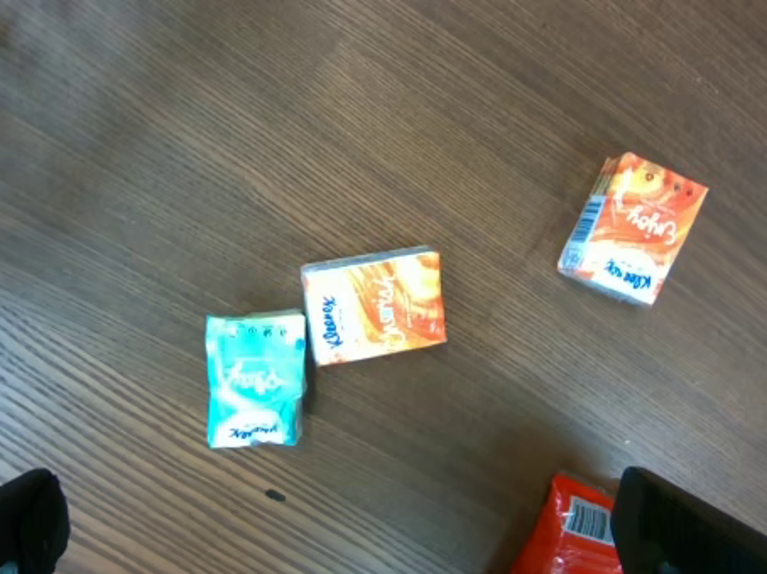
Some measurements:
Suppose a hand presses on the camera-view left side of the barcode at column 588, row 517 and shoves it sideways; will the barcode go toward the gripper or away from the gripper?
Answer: Away from the gripper
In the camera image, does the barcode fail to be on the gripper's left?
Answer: Yes
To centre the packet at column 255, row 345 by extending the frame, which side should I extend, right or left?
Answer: Left
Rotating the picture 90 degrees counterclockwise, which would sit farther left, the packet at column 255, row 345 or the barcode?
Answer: The packet
